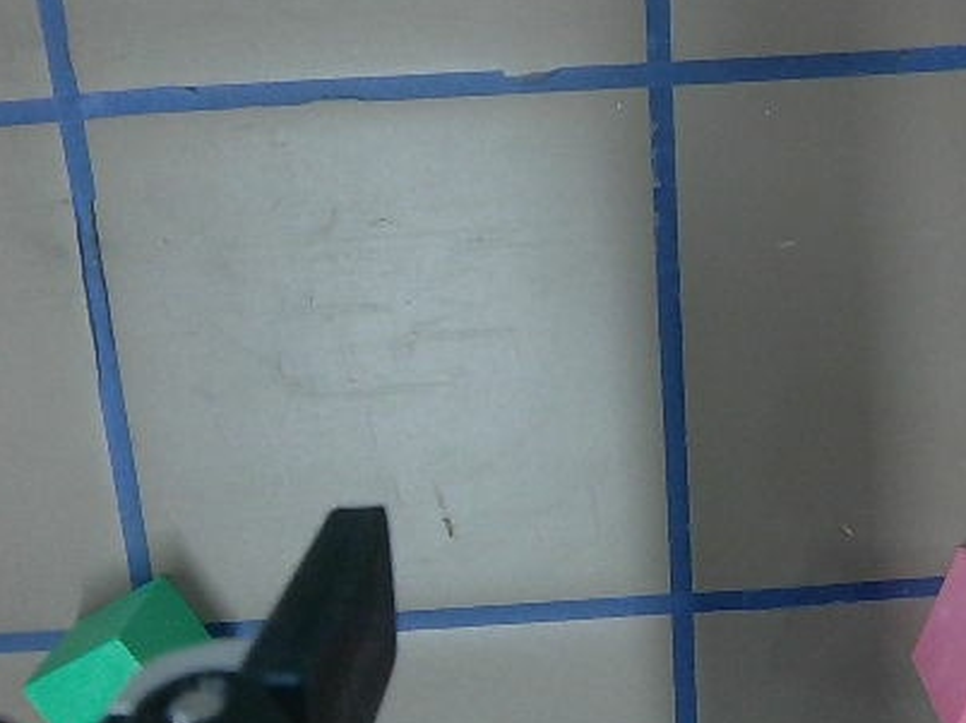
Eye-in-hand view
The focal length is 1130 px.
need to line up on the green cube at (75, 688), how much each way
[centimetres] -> 24.9 cm left, 19.7 cm down
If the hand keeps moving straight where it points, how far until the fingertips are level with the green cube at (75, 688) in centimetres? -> 25.6 cm
